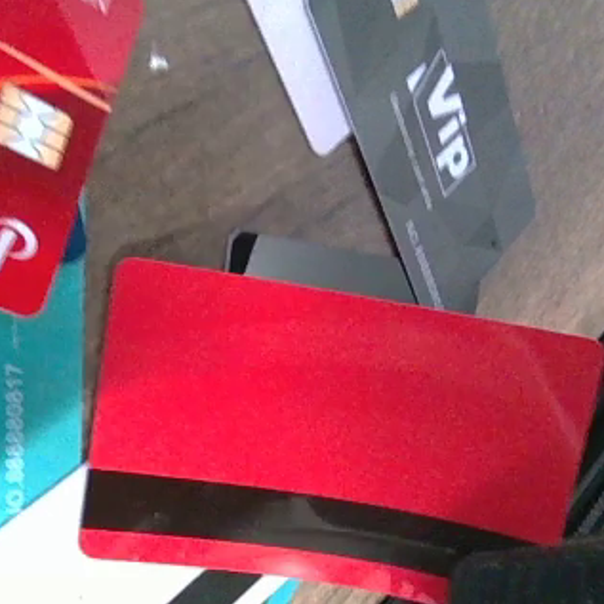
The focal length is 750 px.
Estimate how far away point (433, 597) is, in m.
0.139
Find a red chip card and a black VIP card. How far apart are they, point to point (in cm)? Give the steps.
Red chip card: pixel (288, 431), depth ≈ 13.2 cm
Black VIP card: pixel (399, 14), depth ≈ 15.9 cm
Gap across the image ≈ 9.2 cm
Depth gap = 15.9 - 13.2 = 2.7 cm
Straight-line distance = √(gap across the image² + depth gap²) = √(9.2² + 2.7²) = 9.6 cm
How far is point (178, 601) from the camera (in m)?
0.152
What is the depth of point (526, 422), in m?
0.131
